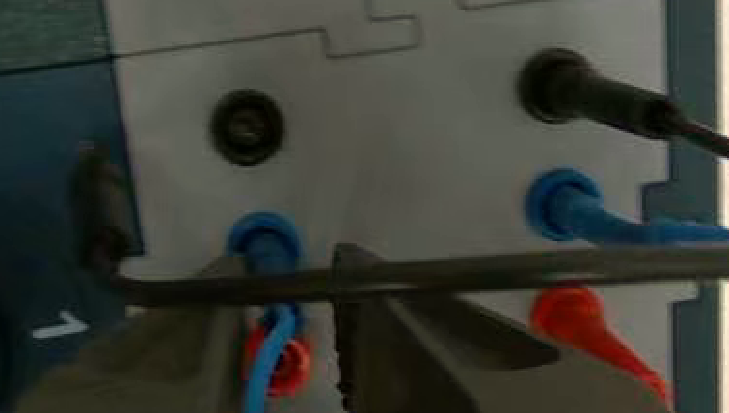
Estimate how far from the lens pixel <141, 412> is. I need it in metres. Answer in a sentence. It's roughly 0.079 m from the lens.
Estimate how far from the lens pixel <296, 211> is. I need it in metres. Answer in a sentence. It's roughly 0.151 m from the lens.
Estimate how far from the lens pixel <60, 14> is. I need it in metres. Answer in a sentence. It's roughly 0.133 m from the lens.
